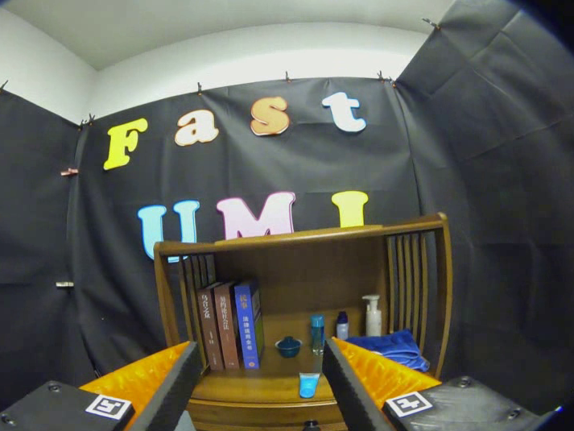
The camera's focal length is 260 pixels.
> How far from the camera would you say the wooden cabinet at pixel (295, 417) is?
Roughly 40.7 cm.
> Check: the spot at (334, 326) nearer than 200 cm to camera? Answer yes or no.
Yes.
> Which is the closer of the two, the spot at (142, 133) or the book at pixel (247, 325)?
The book at pixel (247, 325).
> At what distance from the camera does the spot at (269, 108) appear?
Roughly 129.0 cm.
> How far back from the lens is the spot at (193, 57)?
Roughly 148.5 cm.
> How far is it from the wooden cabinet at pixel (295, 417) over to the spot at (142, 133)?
Roughly 165.3 cm.
